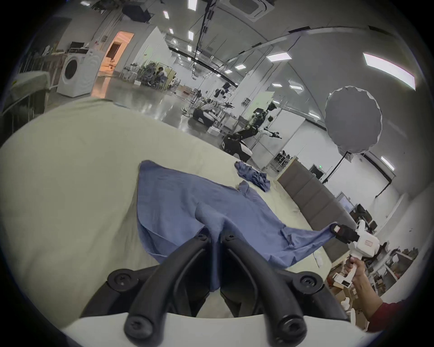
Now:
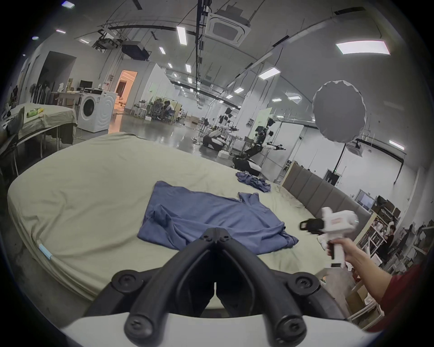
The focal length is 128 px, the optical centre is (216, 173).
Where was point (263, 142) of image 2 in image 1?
[260, 126]
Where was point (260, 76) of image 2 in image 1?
[267, 57]
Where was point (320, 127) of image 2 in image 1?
[329, 129]
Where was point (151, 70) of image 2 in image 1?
[149, 33]
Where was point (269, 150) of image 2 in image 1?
[263, 135]
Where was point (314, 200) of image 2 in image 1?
[311, 205]
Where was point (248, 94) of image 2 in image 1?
[250, 73]
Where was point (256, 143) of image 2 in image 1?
[252, 126]
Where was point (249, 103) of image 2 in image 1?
[249, 83]
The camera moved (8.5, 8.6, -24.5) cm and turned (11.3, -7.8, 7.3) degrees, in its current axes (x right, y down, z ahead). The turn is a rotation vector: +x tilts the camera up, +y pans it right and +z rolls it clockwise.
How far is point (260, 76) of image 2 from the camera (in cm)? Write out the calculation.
In image 1: (267, 57)
Lens distortion: too large to triangulate
Estimated depth: about 390.9 cm
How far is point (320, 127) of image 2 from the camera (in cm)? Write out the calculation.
In image 1: (329, 129)
Lens distortion: too large to triangulate
Estimated depth: about 129.9 cm
